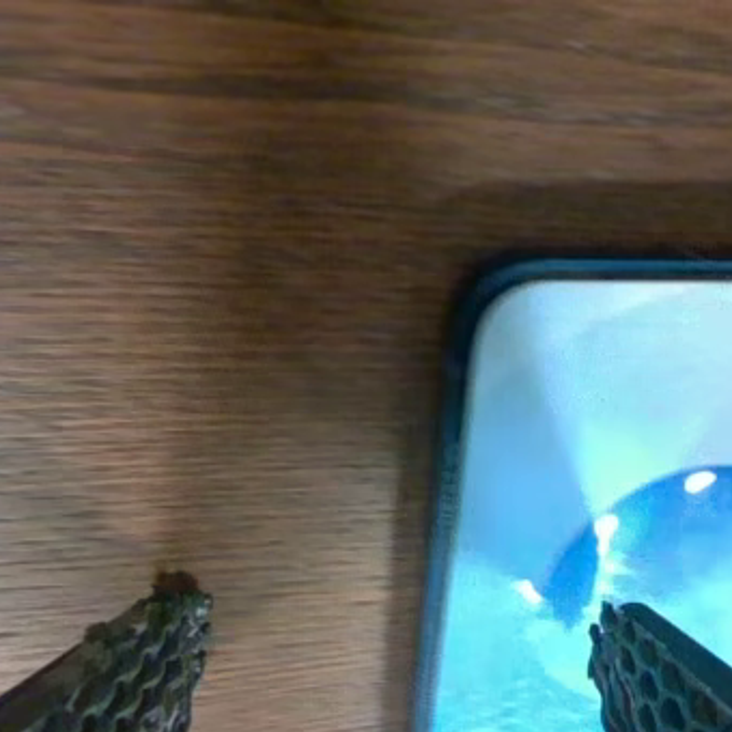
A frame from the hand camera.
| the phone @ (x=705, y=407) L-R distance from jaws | right: 0.038 m |
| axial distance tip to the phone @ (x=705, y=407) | 0.007 m |
